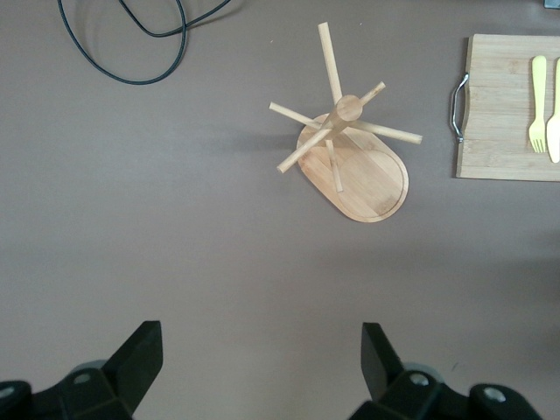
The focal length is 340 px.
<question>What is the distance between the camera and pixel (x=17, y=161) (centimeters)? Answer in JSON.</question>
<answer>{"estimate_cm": 61.3}</answer>
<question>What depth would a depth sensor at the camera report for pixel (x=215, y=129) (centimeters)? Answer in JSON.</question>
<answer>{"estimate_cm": 60.1}</answer>
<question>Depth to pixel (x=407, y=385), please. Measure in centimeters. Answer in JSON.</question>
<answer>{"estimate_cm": 10.2}</answer>
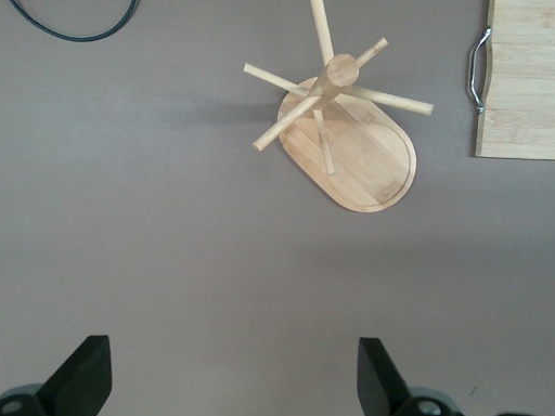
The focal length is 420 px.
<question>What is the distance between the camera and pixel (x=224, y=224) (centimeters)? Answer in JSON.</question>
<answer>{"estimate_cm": 61.8}</answer>
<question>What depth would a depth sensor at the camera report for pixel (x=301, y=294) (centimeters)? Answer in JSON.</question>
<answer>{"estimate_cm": 63.4}</answer>
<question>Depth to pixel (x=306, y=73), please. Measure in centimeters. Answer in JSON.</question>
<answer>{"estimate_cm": 59.3}</answer>
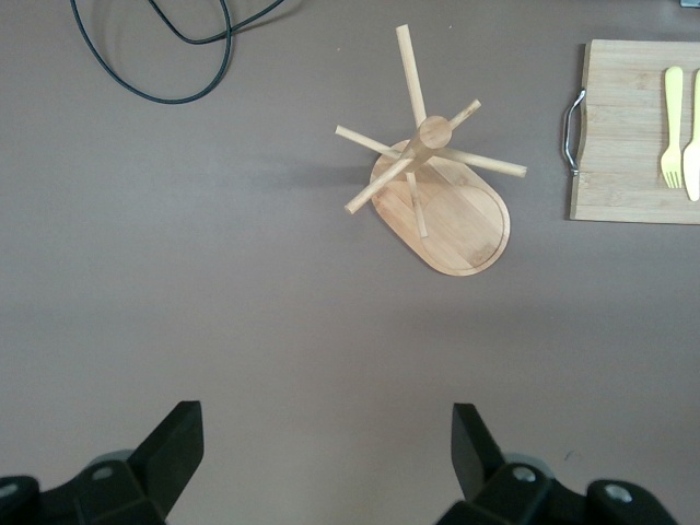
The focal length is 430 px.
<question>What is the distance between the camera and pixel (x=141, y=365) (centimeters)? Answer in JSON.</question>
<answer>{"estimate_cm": 63.9}</answer>
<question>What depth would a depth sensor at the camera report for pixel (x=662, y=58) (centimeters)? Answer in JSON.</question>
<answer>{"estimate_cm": 56.0}</answer>
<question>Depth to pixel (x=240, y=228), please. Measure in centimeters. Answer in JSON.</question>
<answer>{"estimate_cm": 61.2}</answer>
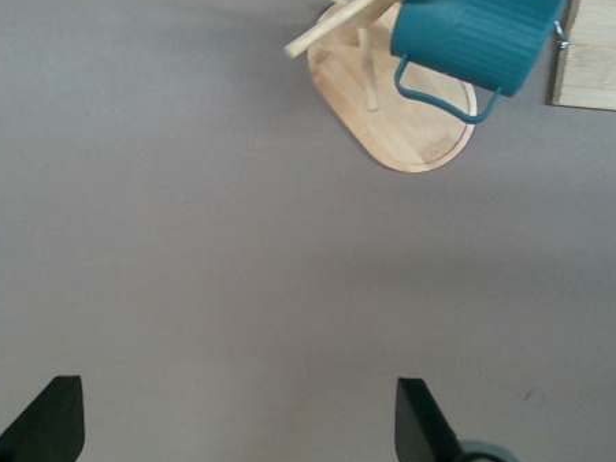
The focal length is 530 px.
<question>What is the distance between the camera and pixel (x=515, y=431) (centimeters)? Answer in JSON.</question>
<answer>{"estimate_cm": 70.8}</answer>
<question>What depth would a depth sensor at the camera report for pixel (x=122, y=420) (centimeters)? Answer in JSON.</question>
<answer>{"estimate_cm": 67.6}</answer>
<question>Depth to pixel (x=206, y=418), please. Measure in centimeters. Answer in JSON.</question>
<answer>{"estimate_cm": 68.1}</answer>
